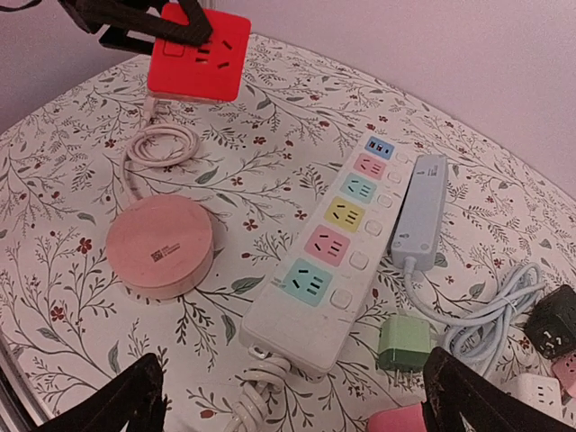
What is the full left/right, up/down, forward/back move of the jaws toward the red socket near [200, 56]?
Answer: left by 5.6cm; up by 10.6cm; forward by 13.1cm
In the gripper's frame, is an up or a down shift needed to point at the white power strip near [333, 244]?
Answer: down
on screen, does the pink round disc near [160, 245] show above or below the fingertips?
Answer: above
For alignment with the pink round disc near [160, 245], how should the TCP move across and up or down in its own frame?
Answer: left by 11.1cm; down by 4.1cm
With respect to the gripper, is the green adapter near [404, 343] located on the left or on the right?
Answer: right
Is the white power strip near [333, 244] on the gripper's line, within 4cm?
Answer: no
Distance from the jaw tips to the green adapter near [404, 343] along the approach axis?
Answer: 9.6cm
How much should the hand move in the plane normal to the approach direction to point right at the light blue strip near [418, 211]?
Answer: right by 13.7cm; down by 3.7cm
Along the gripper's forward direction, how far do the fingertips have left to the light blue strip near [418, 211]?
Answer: 21.5cm
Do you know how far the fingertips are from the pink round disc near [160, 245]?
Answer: 19.2cm
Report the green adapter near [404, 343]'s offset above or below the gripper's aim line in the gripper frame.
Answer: down by 10.2cm
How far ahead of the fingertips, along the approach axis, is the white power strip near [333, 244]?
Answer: 17.4cm
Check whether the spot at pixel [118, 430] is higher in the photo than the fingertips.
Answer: no
